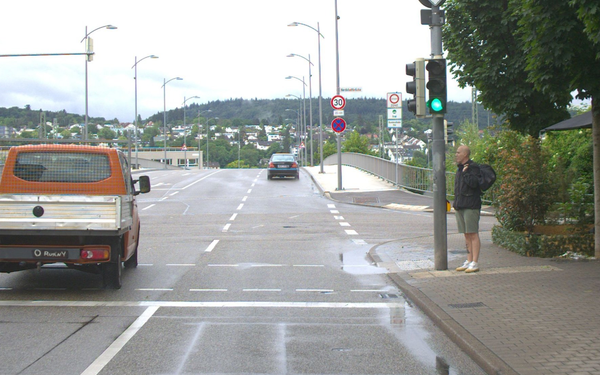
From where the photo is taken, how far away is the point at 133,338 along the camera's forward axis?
35.5ft

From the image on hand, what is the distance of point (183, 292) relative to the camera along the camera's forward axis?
49.3 ft

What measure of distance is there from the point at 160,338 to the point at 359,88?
3582 cm

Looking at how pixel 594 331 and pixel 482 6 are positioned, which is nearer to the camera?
pixel 594 331

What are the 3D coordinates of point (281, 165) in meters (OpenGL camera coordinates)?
(-0.95, 1.14, -60.88)

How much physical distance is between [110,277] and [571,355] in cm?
685

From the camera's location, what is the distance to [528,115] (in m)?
22.4

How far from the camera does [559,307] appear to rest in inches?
481

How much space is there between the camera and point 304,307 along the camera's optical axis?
44.0 ft

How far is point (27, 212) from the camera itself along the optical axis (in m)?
13.8

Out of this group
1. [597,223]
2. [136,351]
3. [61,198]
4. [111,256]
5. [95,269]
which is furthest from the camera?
[597,223]

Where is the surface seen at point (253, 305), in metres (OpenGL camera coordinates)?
(-0.55, -1.39, -13.71)

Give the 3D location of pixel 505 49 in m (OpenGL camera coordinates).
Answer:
(3.87, 2.59, -21.84)

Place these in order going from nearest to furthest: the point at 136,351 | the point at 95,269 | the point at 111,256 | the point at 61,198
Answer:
the point at 136,351
the point at 111,256
the point at 95,269
the point at 61,198

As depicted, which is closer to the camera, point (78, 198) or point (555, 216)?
point (78, 198)

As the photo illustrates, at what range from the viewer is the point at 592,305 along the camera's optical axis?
12128mm

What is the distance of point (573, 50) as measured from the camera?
1705 centimetres

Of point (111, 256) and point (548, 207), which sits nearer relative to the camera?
point (111, 256)

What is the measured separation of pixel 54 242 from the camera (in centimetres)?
1605

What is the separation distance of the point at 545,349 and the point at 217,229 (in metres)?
19.9

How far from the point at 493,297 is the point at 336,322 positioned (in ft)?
7.39

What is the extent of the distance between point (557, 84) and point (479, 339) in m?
8.81

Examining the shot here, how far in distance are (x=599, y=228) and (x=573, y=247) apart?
3.70 meters
